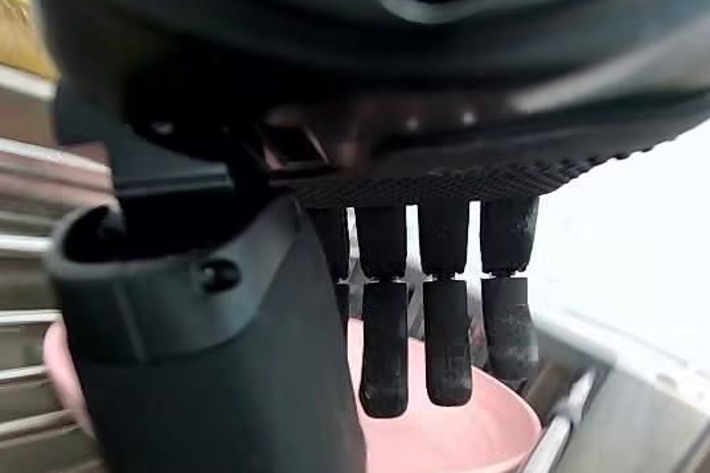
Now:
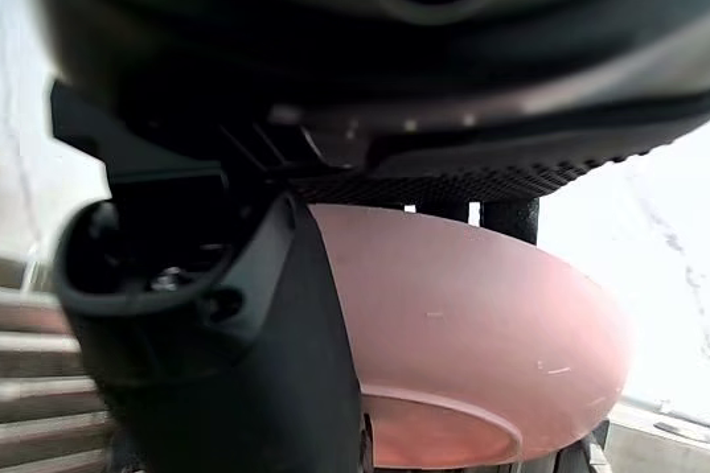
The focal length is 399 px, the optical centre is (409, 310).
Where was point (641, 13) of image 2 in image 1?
on the gripper
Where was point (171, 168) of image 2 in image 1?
on the gripper
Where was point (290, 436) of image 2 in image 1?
on the gripper
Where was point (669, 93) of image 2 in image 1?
on the gripper
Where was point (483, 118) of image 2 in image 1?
on the gripper
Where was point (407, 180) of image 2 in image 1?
on the gripper
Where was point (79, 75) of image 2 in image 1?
on the gripper
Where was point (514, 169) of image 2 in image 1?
on the gripper
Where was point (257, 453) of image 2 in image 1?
on the gripper
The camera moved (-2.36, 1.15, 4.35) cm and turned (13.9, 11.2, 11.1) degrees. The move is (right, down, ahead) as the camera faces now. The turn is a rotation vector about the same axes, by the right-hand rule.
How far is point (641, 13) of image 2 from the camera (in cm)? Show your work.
Match in image 1: it moves with the camera, so can't triangulate
Depth by eye ≈ 3.8 cm
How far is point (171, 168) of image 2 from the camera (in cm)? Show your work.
Match in image 1: it moves with the camera, so can't triangulate
Depth by eye ≈ 5.2 cm
